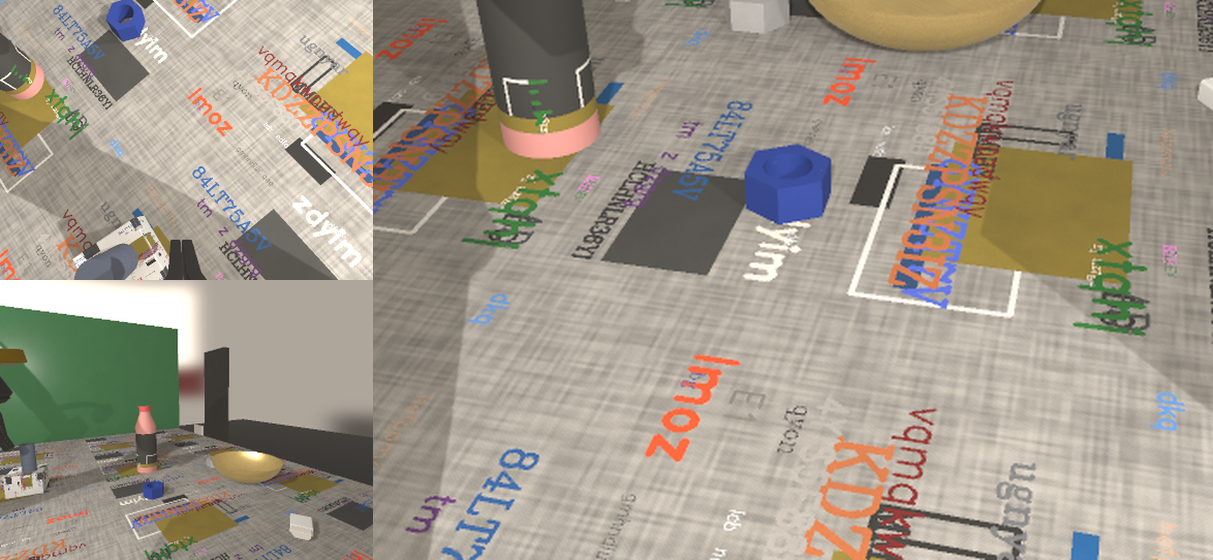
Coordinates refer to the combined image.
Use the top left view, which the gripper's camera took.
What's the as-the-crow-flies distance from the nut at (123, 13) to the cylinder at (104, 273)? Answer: Roughly 11.5 in in a straight line.
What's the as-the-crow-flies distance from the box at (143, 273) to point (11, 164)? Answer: Roughly 8.3 in in a straight line.
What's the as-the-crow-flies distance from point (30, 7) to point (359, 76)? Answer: Roughly 16.4 in in a straight line.
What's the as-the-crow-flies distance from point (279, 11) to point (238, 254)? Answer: Roughly 10.8 in in a straight line.
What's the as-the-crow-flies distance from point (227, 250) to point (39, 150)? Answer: Roughly 9.6 in in a straight line.
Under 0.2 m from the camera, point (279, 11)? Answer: No
